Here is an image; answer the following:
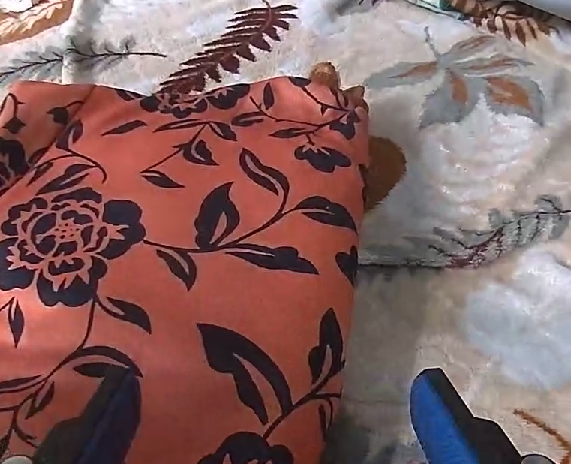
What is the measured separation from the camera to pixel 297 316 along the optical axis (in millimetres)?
193

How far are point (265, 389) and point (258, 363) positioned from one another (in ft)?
0.04

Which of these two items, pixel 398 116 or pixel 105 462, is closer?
pixel 105 462

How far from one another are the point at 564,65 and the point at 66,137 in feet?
1.53

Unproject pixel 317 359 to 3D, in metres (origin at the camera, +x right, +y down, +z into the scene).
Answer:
(0.013, 0.053, 0.187)

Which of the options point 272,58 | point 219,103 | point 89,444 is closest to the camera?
point 89,444

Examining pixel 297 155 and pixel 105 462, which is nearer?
pixel 105 462

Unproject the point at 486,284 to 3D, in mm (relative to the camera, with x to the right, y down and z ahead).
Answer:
(123, 31, 262)

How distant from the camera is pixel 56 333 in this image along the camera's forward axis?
189 mm

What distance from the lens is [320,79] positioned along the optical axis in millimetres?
302

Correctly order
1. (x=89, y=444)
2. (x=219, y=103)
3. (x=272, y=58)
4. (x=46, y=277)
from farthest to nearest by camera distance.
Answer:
(x=272, y=58) > (x=219, y=103) > (x=46, y=277) > (x=89, y=444)

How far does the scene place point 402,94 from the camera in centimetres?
36.6

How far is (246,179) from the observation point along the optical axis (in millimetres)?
238

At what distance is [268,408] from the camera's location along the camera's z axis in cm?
17.3

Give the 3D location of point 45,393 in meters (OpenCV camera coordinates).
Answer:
(-0.107, 0.071, 0.176)

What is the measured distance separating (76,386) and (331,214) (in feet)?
0.48

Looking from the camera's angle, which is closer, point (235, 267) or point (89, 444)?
point (89, 444)

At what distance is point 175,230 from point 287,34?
0.27 metres

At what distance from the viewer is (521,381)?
0.729ft

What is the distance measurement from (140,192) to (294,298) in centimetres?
9.8

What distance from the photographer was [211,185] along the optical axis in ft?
0.77

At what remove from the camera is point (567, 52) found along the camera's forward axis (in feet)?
1.33

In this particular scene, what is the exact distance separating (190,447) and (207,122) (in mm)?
181
